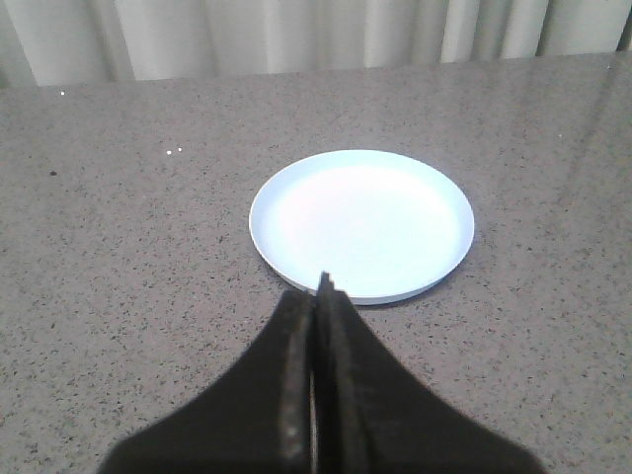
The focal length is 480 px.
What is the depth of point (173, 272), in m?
0.387
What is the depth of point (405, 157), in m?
0.460
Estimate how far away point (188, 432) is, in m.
0.060
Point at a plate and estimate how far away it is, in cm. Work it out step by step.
Location: (376, 219)
Edge pixels: (256, 196), (466, 253)
Size in pixels = sqrt((466 - 256)^2 + (253 - 196)^2) = 218 px
Real size ≈ 18.2 cm
Distance = focal length * real size / size in pixels = 480 * 18.2 / 218 = 40.1 cm
